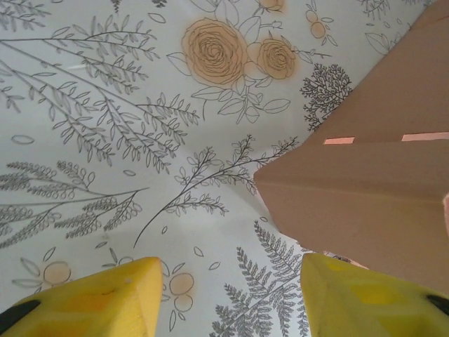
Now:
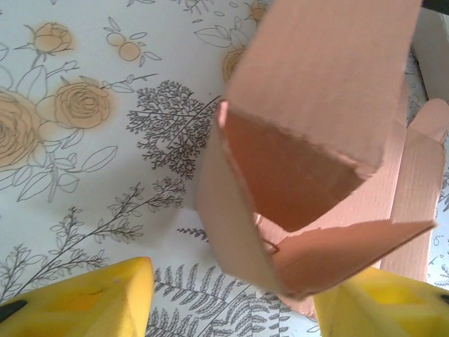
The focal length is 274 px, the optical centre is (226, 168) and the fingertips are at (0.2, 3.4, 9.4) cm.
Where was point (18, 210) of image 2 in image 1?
[215, 120]
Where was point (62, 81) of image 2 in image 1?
[268, 34]
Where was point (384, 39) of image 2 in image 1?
out of view
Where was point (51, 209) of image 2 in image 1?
[236, 129]
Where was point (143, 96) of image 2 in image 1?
[317, 70]
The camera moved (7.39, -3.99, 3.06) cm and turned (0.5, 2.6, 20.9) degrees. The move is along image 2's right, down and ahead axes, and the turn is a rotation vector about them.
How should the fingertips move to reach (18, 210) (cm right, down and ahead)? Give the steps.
Match in image 1: (215, 120)
Lens distortion: small
Corrected for the turn = (215, 120) rotated by (-0.5, -2.6, -20.9) degrees = (187, 132)
Parallax in x = 187 - 18 = 169 px
Pixels from centre = 187 - 226 = -39 px
Depth = (focal length * move right - pixels from centre * move ahead) / parallax = (274 * 7.39 - (-39) * 3.06) / 169 = (2024.86 - (-119.34)) / 169 = 2144.2 / 169 = 12.7 cm
Right of the camera ~ -9.8 cm
Down from the camera ~ 1.9 cm
Offset = (right, down, depth) - fingertips = (-9.8, 1.9, 12.7) - (0.2, 3.4, 9.4) = (-10.0, -1.5, 3.3) cm
Would the fingertips close on that exact spot? no
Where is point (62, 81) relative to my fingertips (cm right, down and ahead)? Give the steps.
Match in image 1: (268, 34)
Lens distortion: small
Corrected for the turn = (268, 34) rotated by (-0.5, -2.6, -20.9) degrees = (206, 33)
Parallax in x = 206 - 62 = 144 px
Pixels from centre = 206 - 226 = -20 px
Depth = (focal length * move right - pixels from centre * move ahead) / parallax = (274 * 7.39 - (-20) * 3.06) / 144 = (2024.86 - (-61.2)) / 144 = 2086.06 / 144 = 14.5 cm
Right of the camera ~ -8.9 cm
Down from the camera ~ -4.6 cm
Offset = (right, down, depth) - fingertips = (-8.9, -4.6, 14.5) - (0.2, 3.4, 9.4) = (-9.1, -8.0, 5.1) cm
Would the fingertips close on that exact spot? no
